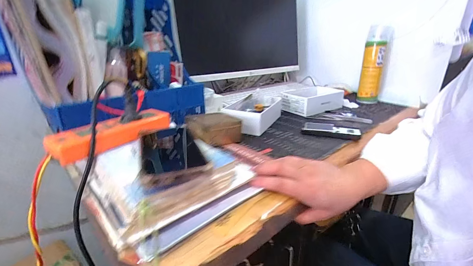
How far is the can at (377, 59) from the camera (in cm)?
80.4
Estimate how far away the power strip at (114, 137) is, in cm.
38.2
